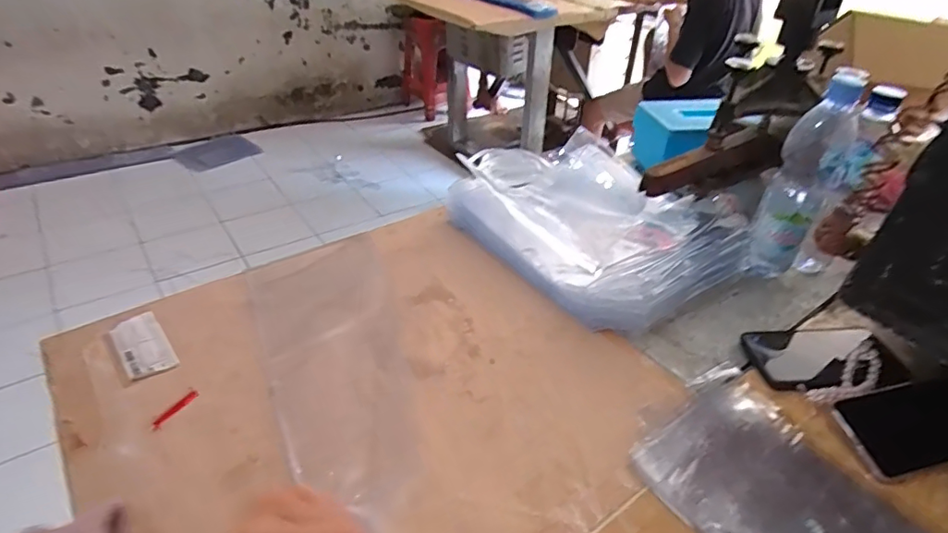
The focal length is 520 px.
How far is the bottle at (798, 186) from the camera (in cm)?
61.0
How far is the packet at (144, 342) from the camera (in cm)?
50.6
